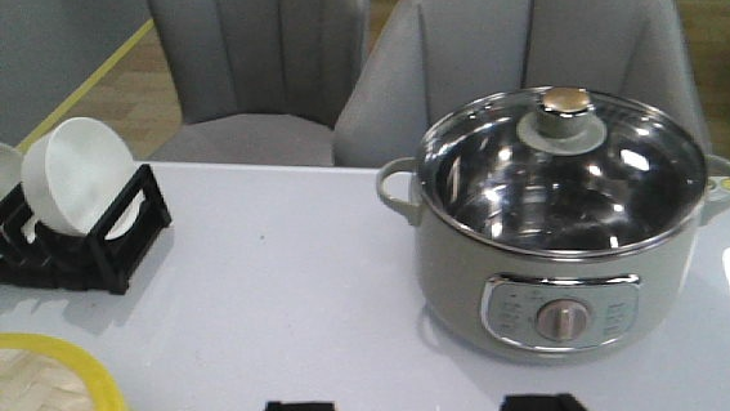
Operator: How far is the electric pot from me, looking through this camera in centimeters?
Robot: 47.2 cm.
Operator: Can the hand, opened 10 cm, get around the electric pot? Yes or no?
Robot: No.
